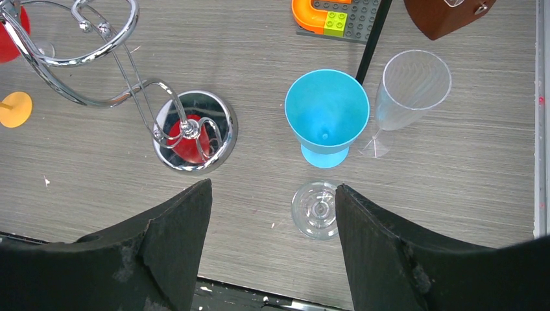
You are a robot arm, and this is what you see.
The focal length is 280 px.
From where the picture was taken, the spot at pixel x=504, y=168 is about 39.7 cm away.
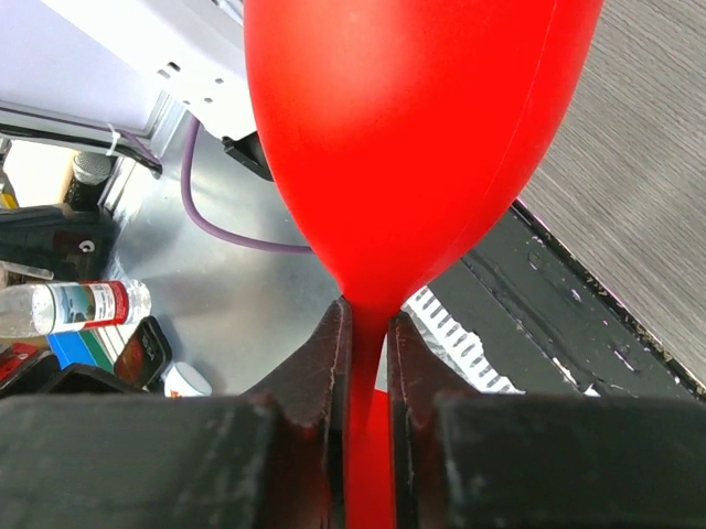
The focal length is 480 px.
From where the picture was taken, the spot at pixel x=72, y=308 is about 60.6 cm away.
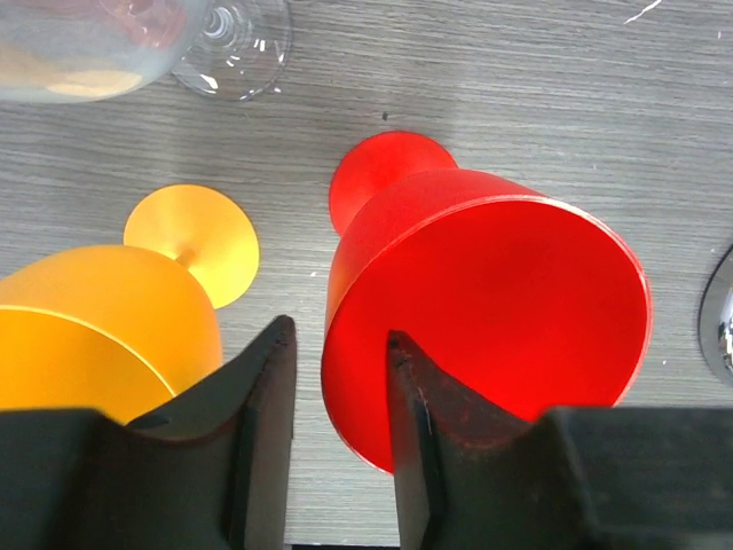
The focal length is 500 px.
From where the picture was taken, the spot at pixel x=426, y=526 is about 8.3 cm away.
